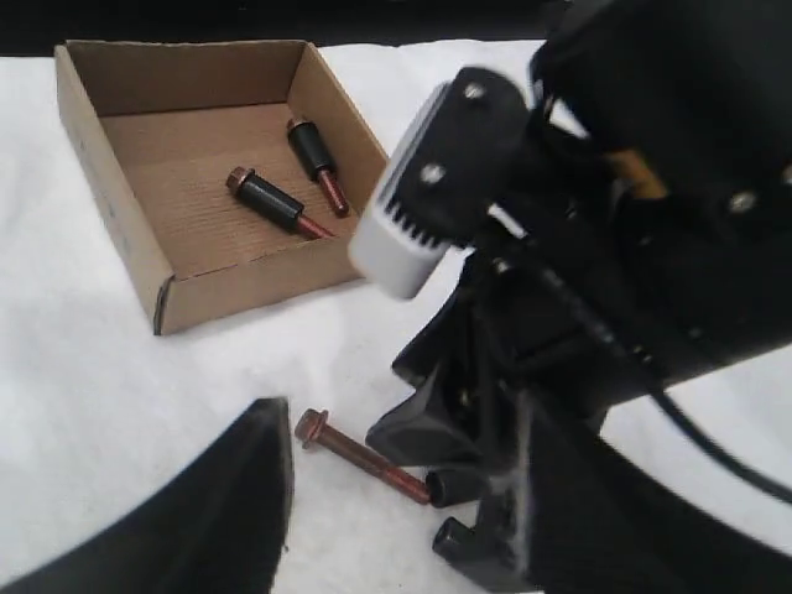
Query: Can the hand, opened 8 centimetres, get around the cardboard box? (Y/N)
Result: N
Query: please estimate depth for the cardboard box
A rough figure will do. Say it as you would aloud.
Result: twenty-nine centimetres
